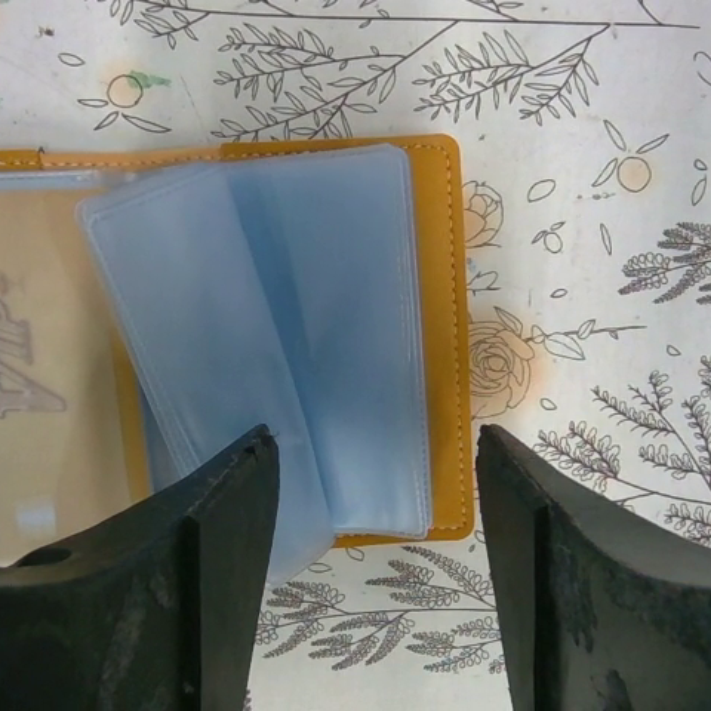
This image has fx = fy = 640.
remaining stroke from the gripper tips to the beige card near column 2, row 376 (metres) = 0.01
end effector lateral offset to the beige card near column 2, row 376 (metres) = 0.09 left
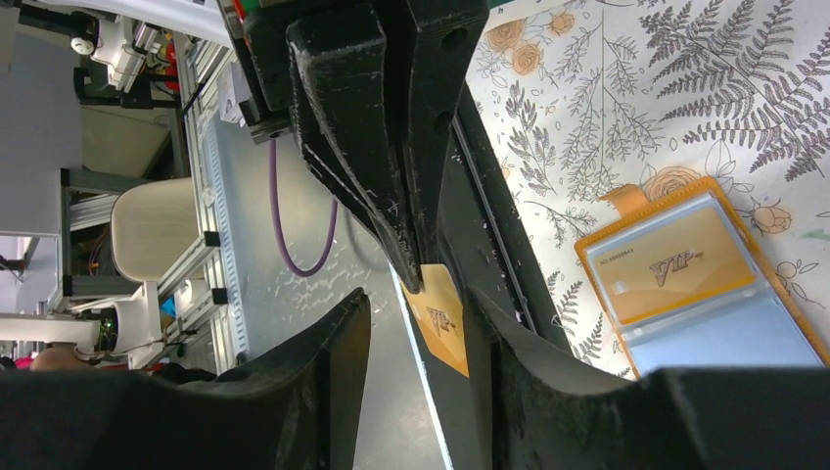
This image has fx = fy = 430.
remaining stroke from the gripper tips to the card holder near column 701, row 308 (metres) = 0.06
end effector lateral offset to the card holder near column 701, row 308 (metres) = 0.18 right
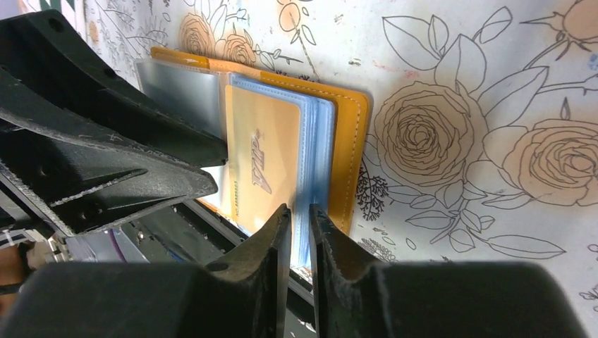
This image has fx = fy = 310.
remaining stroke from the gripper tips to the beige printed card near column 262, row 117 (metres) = 0.03
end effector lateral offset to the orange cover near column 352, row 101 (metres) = 0.02 right
